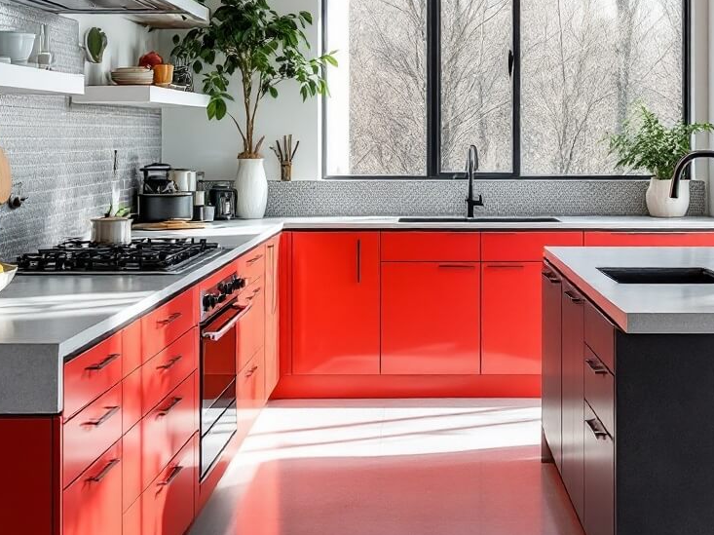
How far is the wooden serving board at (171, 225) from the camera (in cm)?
506.2
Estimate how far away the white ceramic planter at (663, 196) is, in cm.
605.1
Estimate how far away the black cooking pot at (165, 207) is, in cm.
518.0
